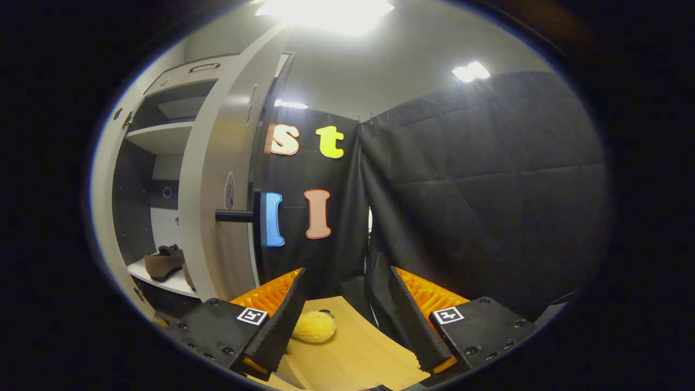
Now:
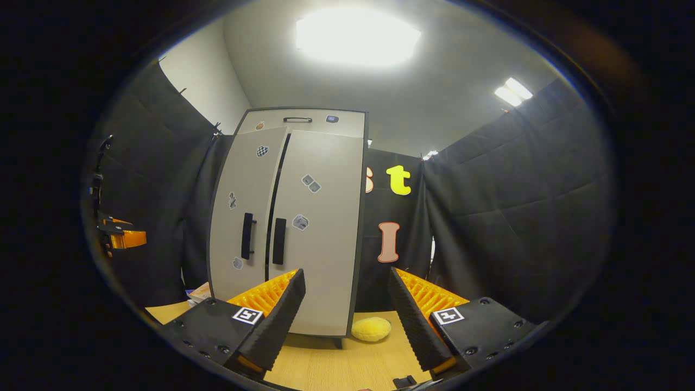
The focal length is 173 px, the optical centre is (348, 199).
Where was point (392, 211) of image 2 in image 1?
[321, 176]
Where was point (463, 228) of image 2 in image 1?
[406, 198]
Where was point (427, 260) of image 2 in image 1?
[364, 235]
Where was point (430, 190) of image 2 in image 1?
[365, 153]
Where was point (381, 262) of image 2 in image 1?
[310, 238]
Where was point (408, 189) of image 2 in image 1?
[340, 152]
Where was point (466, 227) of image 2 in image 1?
[408, 197]
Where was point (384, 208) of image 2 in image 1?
[311, 173]
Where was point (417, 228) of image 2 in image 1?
[351, 197]
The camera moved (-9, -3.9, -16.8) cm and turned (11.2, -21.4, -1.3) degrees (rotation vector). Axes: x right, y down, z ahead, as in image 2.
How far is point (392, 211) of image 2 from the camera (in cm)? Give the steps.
In image 1: (321, 176)
Lens distortion: small
With the camera's turn undone = (321, 176) rotated by (-11.2, 21.4, 1.3) degrees = (387, 210)
Disparity in x = 387 − 392 = -5 px, too small to triangulate
Estimated depth ≈ 115.9 cm
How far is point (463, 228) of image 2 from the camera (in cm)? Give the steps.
In image 1: (406, 198)
Lens distortion: too large to triangulate
Estimated depth ≈ 85.2 cm
